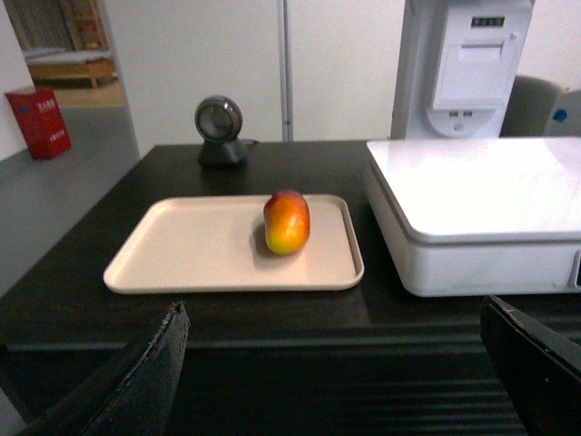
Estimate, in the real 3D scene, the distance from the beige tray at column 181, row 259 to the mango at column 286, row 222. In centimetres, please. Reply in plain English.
The mango at column 286, row 222 lies at a distance from the beige tray at column 181, row 259 of about 14.5 cm.

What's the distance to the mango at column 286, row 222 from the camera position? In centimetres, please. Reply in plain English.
The mango at column 286, row 222 lies at roughly 44.3 cm from the camera.

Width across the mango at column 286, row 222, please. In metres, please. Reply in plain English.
The span of the mango at column 286, row 222 from edge to edge is 0.058 m.

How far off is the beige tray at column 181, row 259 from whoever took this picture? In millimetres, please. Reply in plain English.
Along the camera's viewing axis, the beige tray at column 181, row 259 is 466 mm out.

